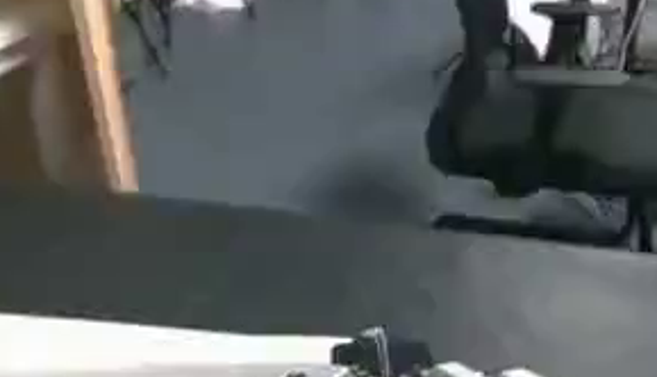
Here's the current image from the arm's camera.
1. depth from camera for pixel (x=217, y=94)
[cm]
328.2 cm
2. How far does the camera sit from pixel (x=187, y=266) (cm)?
49.6 cm
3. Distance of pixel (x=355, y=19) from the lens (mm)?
4375 mm
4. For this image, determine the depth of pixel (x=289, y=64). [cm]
364.5 cm
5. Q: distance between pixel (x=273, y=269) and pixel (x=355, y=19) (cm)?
402.7 cm
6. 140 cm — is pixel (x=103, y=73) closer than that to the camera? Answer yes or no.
yes
